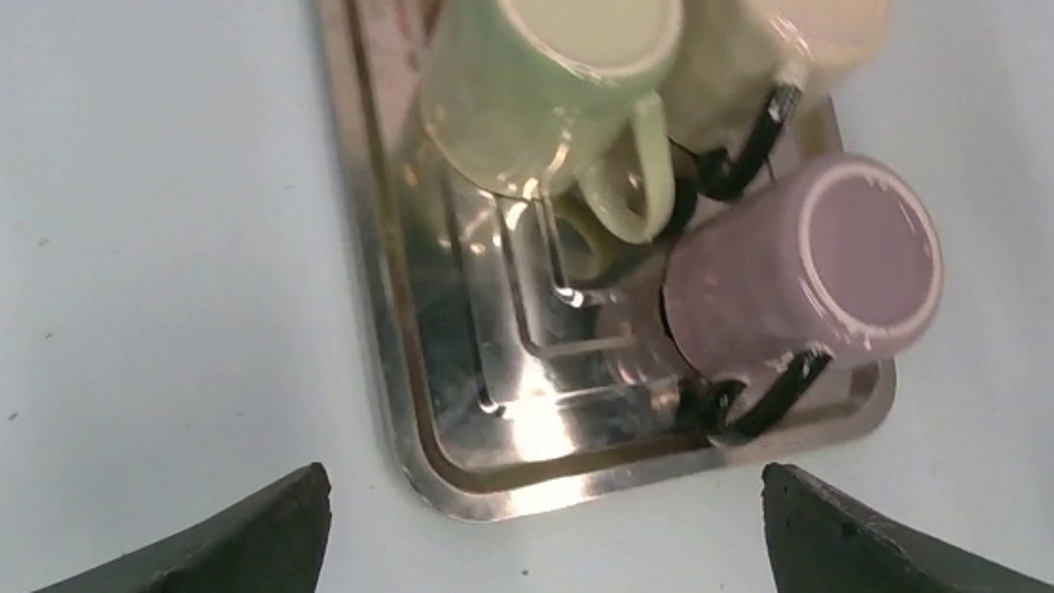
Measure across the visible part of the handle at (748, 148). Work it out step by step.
True size ≈ 5.9 cm
Edge pixels: (701, 193), (800, 99)
Size in pixels = √((800 − 701)² + (193 − 99)²) = 137 px
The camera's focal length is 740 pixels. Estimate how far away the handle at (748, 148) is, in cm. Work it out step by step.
Depth = focal length × true size ÷ size in pixels = 740 × 5.9 ÷ 137 = 31.9 cm
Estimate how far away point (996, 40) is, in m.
0.46
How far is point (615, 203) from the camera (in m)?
0.33
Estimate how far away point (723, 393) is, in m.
0.33
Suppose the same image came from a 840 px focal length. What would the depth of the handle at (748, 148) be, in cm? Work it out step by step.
Depth = focal length × true size ÷ size in pixels = 840 × 5.9 ÷ 137 = 36.2 cm
